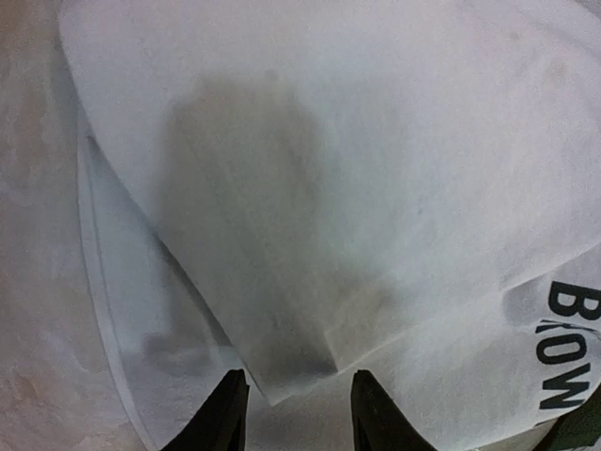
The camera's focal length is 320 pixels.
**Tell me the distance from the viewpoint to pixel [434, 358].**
Approximately 119 millimetres.

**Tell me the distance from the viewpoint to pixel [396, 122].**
Approximately 94 millimetres.

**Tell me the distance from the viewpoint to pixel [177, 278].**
Approximately 101 millimetres.

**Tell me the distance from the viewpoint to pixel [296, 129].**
Approximately 92 millimetres.

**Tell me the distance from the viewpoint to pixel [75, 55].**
Approximately 77 millimetres.

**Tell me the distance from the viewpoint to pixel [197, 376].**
Approximately 113 millimetres.

